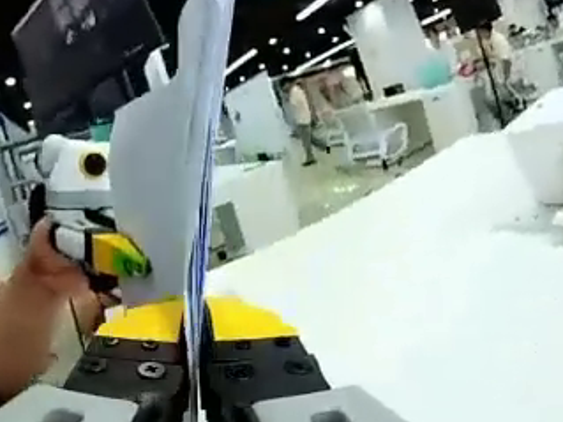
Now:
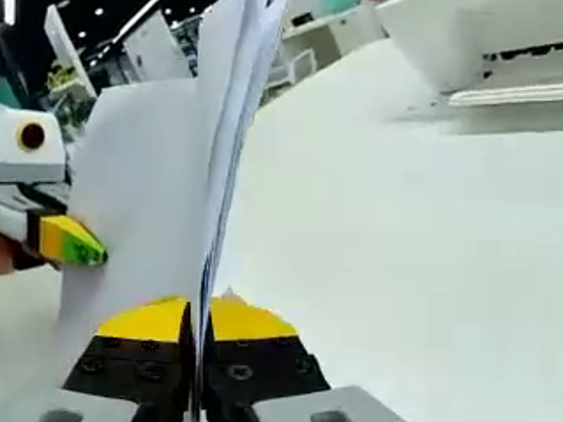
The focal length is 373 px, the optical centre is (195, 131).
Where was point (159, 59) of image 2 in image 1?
[258, 117]
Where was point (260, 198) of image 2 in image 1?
[392, 287]
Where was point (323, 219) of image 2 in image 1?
[450, 312]
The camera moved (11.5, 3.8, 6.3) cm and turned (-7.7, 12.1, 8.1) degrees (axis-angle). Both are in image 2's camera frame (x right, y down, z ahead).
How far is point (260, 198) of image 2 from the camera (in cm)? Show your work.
In image 1: (392, 287)
Lens distortion: too large to triangulate
Estimated depth ≈ 41.9 cm
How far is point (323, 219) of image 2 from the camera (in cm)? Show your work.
In image 1: (450, 312)
Lens distortion: too large to triangulate
Estimated depth ≈ 31.2 cm
